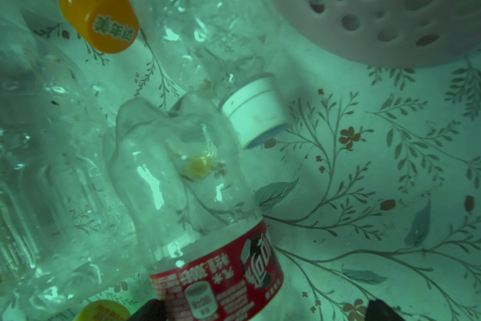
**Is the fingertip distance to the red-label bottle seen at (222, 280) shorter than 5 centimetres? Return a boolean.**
true

